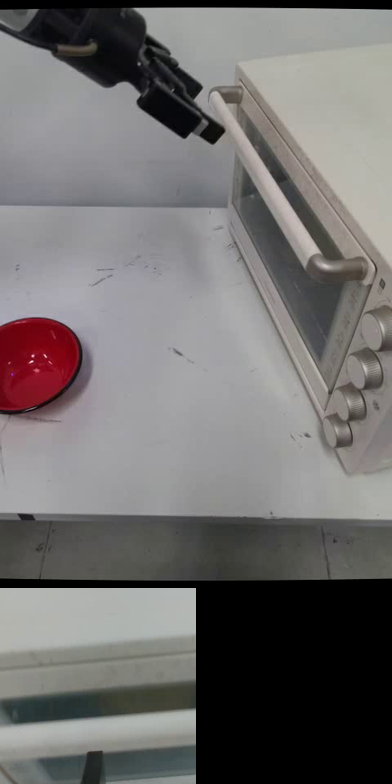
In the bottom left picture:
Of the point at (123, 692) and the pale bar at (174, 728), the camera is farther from the point at (123, 692).
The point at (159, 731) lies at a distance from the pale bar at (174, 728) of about 1 centimeter.
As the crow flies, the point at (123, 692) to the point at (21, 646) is 8 centimeters.
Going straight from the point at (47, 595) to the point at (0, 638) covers 4 centimeters.
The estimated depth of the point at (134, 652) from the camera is 28 centimeters.
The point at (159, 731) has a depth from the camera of 26 centimeters.
